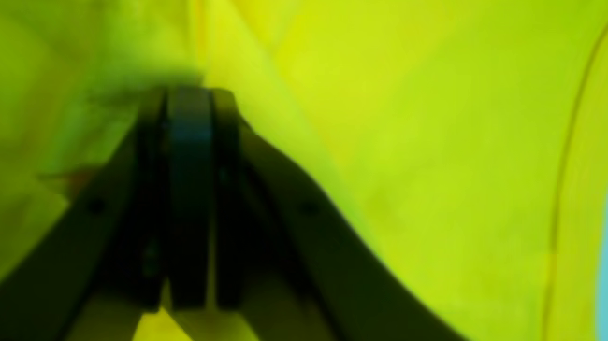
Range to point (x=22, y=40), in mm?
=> 116
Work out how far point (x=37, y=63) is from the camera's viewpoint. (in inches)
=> 4.6
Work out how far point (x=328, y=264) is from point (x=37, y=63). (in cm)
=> 9.1
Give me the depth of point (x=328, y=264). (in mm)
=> 74
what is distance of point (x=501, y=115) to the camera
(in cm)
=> 16.6
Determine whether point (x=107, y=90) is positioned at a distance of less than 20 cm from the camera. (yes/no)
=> yes
